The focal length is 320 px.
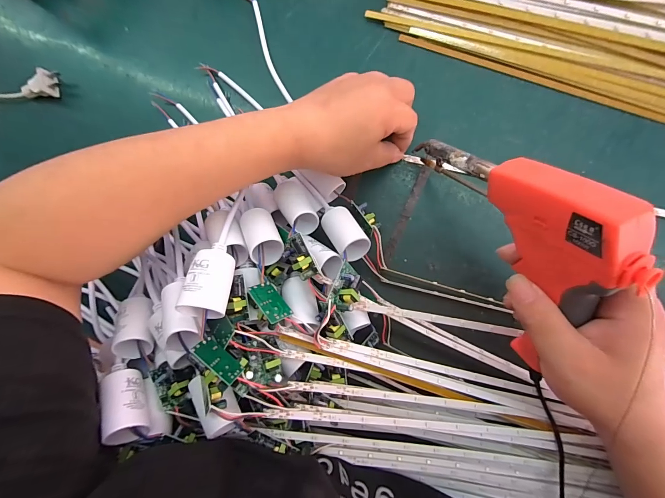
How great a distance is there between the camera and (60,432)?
0.590ft

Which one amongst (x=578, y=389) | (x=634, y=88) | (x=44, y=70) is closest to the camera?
(x=578, y=389)

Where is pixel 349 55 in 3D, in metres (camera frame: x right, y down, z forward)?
(0.018, -0.198, 0.330)

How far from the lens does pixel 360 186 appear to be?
32.9 centimetres

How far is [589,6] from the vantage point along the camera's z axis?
0.933ft

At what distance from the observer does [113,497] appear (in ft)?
0.54

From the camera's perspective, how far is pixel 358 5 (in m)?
0.33

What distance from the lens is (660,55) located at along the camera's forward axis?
281mm

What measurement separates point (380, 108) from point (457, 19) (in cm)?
15.8

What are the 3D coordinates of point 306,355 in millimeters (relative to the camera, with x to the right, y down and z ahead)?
(-20, 81, 246)

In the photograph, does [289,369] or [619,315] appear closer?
[619,315]

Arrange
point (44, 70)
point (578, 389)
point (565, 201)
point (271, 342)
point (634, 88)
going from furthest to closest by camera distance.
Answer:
point (44, 70)
point (634, 88)
point (271, 342)
point (578, 389)
point (565, 201)

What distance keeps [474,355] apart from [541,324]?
3.43 inches

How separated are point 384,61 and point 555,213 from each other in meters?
0.24

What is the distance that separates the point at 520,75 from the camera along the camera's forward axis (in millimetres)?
306

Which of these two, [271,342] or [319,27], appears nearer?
[271,342]

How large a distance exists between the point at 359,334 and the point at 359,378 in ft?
0.14

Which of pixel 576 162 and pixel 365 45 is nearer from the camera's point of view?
pixel 576 162

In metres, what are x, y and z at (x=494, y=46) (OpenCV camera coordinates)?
(0.153, -0.192, 0.305)

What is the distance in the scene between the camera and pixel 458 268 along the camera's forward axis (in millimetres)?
307

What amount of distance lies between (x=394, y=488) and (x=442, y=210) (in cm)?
24.3

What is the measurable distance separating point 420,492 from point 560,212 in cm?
23.5

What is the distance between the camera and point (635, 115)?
292mm
